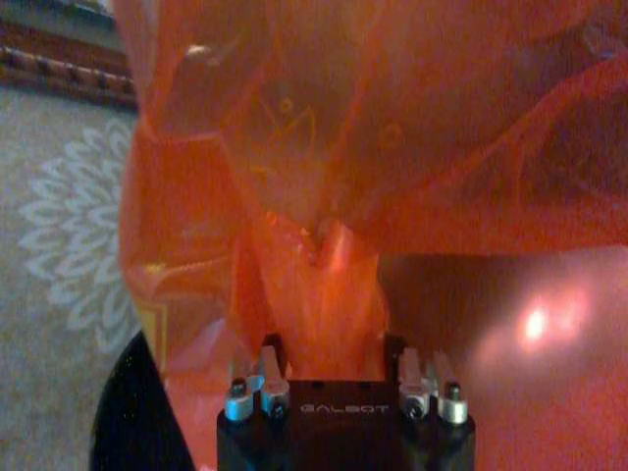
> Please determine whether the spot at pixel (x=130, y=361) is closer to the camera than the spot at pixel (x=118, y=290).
yes
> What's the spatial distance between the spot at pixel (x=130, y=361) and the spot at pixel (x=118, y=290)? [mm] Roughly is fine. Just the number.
304
